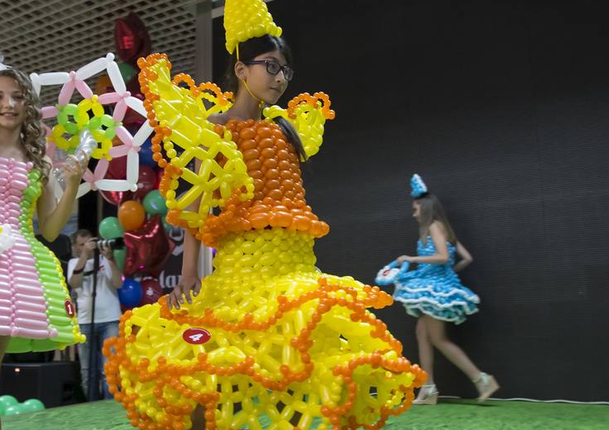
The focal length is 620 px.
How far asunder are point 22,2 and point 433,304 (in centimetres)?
451

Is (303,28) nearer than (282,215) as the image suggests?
No

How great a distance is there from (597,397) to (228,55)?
4.19 metres

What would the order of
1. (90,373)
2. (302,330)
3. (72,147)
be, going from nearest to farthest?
1. (302,330)
2. (72,147)
3. (90,373)

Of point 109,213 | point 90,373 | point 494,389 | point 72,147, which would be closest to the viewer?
point 72,147

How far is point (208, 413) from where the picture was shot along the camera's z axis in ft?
4.67

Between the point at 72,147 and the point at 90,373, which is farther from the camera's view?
the point at 90,373

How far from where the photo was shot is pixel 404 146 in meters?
4.95

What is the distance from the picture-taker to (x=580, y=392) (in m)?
3.98

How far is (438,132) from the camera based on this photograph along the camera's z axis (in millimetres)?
4811

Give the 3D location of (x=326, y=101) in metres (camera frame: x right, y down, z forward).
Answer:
(0.08, -0.39, 2.12)

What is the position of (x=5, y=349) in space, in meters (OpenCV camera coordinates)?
(-0.96, 0.44, 2.07)

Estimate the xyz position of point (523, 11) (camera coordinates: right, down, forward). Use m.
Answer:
(1.64, -1.53, 4.55)

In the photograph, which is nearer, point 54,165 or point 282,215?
point 282,215

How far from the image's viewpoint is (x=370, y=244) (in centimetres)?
502

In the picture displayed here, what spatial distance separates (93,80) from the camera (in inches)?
268

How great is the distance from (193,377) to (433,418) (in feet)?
8.27

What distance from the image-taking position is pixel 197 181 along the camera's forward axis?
1.62 metres

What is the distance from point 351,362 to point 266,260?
1.31 feet

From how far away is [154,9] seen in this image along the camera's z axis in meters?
5.90

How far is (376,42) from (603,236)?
242cm

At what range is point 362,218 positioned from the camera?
5077 mm

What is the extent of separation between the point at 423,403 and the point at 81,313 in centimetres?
312
